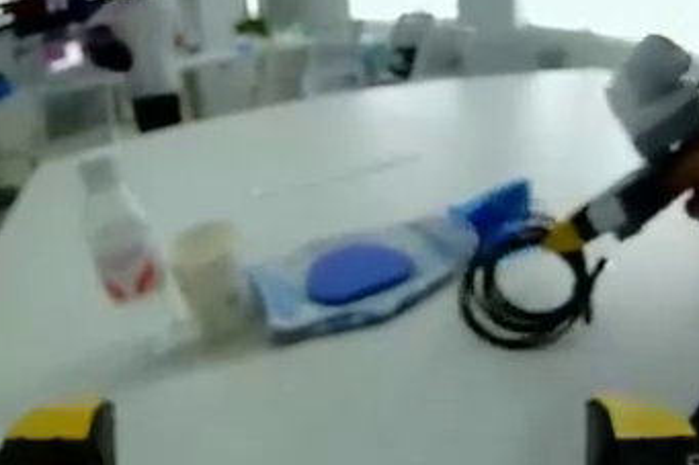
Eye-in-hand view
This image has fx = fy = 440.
Estimate the paper cup's real width, not how big it looks in the image. A rough figure will do.
~56 mm.
Depth of the paper cup from the viewer? A rough figure will do.
~326 mm.
Measure the paper cup for me, longest side. A rough figure will do.
~98 mm.
Which one is more in the foreground, the plastic bottle or the blue disc?
The plastic bottle.
Judging from the image, how far is the plastic bottle near (119, 244) from the paper cup near (208, 271)? A rough figure will do.
~72 mm.
